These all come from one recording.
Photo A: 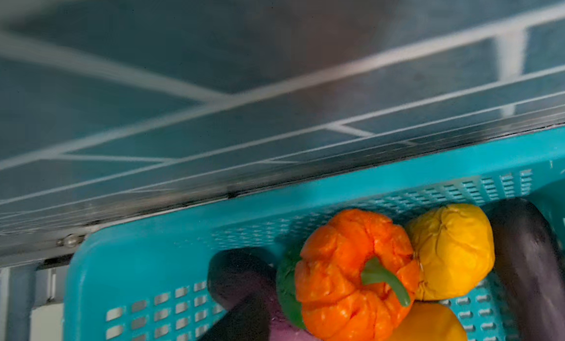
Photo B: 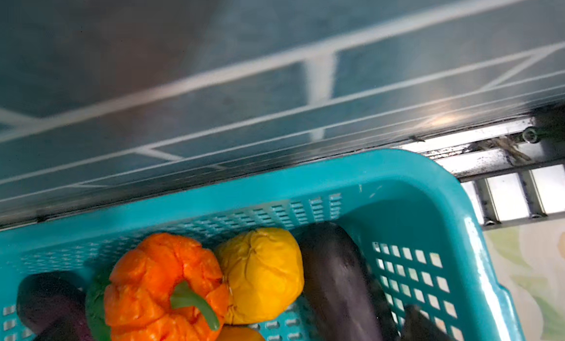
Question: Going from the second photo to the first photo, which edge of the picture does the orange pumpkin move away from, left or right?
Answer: Left.

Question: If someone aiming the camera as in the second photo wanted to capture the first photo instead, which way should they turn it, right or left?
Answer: Left.

